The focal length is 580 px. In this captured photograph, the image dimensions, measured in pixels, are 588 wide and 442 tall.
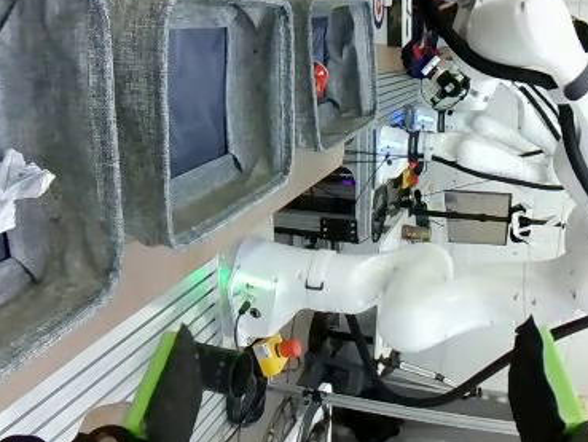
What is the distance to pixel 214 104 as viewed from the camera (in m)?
0.660

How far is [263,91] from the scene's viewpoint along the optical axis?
69.7 centimetres

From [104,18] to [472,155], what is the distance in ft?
5.928

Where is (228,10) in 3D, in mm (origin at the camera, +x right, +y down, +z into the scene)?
(-77, -241, 635)

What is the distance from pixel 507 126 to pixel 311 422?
1297mm

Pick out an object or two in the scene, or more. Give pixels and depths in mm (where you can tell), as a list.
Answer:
- slotted metal rail (78, 372)
- red button (292, 348): 1179 mm

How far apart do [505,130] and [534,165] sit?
170 mm

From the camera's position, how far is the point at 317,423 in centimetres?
133.5

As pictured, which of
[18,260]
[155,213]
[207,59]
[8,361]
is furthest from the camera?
[207,59]

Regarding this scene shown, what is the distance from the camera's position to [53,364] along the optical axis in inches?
18.18

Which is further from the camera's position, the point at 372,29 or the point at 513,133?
the point at 513,133

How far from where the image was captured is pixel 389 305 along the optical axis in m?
0.969

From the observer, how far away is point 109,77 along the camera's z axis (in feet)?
1.202

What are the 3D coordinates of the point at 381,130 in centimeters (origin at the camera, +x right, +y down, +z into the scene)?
(31.7, -32.8, 206.3)

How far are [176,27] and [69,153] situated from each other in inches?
8.86

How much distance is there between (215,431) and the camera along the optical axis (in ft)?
3.520

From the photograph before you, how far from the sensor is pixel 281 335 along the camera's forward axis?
46.29 inches

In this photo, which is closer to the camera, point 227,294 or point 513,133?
point 227,294
